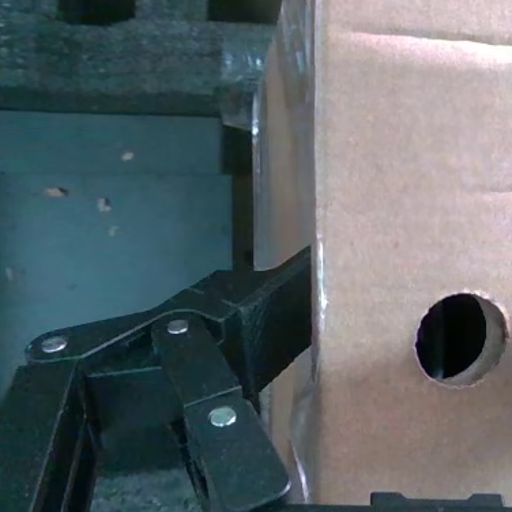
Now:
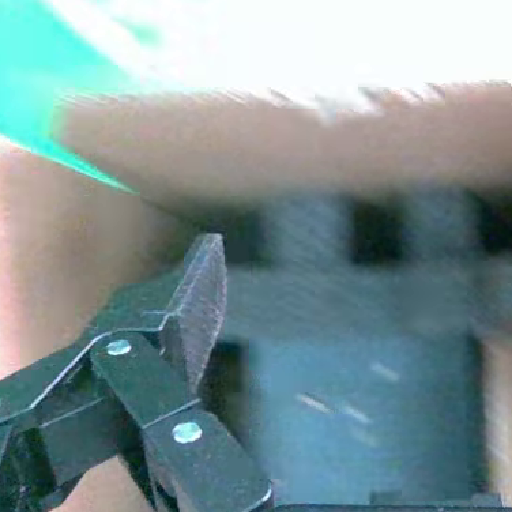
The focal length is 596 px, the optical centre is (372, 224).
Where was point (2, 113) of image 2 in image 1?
out of view
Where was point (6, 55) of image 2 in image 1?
out of view
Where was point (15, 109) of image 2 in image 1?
out of view
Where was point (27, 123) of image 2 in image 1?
out of view
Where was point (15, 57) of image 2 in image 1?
out of view
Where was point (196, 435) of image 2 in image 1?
on the gripper
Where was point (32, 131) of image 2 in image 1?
out of view
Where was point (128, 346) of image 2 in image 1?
on the gripper
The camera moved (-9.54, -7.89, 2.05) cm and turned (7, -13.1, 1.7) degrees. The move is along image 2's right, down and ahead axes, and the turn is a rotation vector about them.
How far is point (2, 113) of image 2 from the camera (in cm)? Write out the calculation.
Match in image 1: out of view, so can't triangulate
Depth by eye ≈ 41.9 cm
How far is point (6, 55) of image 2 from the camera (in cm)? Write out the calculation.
Match in image 1: out of view, so can't triangulate
Depth by eye ≈ 42.1 cm
